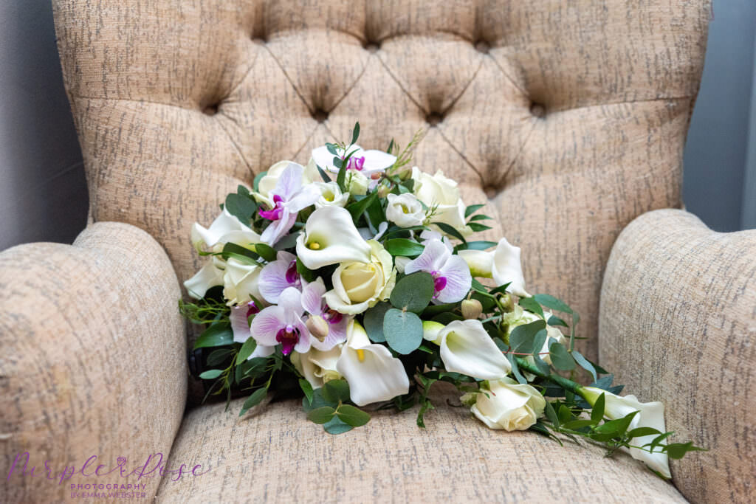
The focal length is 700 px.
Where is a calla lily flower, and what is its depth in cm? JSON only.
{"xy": [638, 420], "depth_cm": 58.6}
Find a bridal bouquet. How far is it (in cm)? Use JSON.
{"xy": [396, 305], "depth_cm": 56.6}
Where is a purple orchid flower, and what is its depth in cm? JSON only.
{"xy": [287, 203], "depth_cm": 59.0}
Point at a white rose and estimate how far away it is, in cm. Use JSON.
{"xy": [506, 405], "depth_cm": 57.3}
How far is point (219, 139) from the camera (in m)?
0.759
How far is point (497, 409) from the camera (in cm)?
57.7
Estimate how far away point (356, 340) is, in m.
0.565
